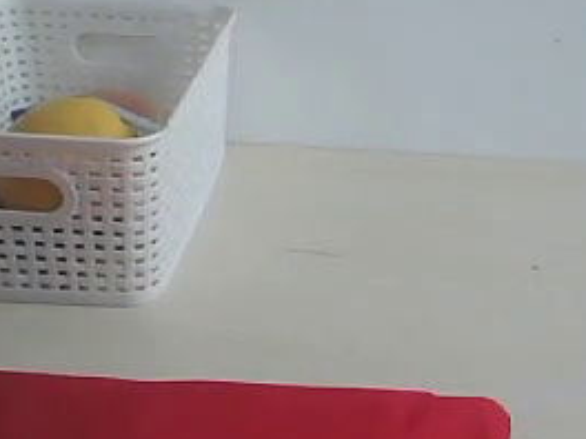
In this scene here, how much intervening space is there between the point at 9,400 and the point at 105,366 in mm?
49

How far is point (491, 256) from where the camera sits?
1.923ft

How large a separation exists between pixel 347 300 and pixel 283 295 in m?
0.032

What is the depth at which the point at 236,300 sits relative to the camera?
1.779 ft

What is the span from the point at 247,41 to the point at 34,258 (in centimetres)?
22.8

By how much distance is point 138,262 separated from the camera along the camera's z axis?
529 mm

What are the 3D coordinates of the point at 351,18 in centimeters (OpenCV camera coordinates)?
(3.7, -12.4, 68.0)

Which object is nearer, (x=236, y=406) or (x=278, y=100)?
(x=236, y=406)

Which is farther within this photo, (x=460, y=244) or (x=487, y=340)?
(x=460, y=244)

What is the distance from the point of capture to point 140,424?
44.1cm

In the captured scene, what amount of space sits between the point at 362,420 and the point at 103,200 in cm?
16.0

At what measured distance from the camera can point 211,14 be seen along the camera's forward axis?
682 mm

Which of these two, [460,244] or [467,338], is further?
[460,244]

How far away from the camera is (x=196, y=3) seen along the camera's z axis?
26.92 inches

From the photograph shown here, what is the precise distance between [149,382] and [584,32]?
0.361 m

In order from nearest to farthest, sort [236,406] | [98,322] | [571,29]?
1. [236,406]
2. [98,322]
3. [571,29]

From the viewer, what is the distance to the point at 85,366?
0.493 metres

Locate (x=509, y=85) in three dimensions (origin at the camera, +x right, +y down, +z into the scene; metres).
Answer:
(0.137, -0.086, 0.689)

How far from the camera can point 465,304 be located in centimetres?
53.9

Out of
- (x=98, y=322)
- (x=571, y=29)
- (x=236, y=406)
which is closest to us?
(x=236, y=406)

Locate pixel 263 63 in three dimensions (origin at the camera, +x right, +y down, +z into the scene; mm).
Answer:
(-18, -98, 701)

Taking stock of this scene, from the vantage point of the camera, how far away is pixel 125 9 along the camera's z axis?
0.688 m

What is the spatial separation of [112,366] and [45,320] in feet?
0.173
